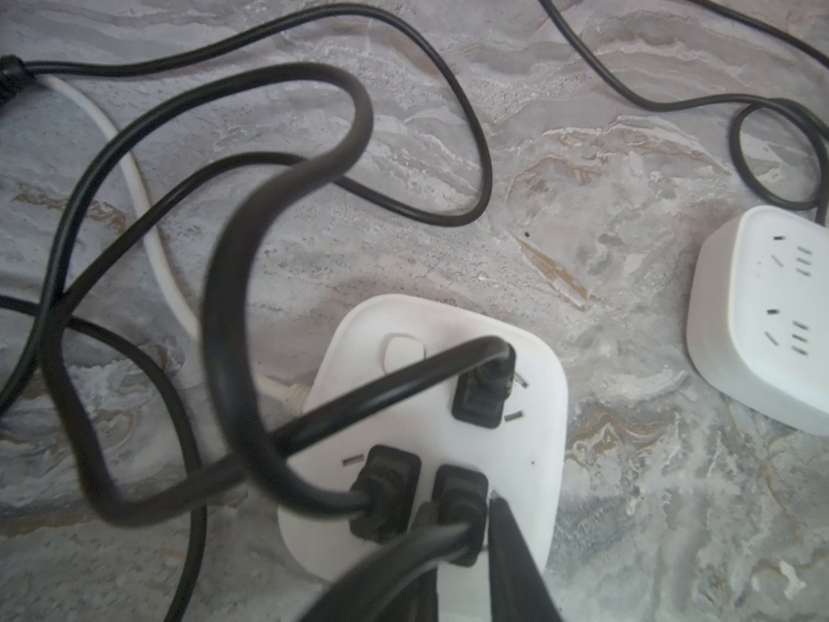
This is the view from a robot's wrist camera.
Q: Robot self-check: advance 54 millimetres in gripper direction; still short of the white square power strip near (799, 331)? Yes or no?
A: yes
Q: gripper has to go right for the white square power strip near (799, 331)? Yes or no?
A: yes
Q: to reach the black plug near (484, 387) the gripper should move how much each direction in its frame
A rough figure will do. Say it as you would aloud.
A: seven millimetres right, thirteen millimetres up and thirty-five millimetres forward
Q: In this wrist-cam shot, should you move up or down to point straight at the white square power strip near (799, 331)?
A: up
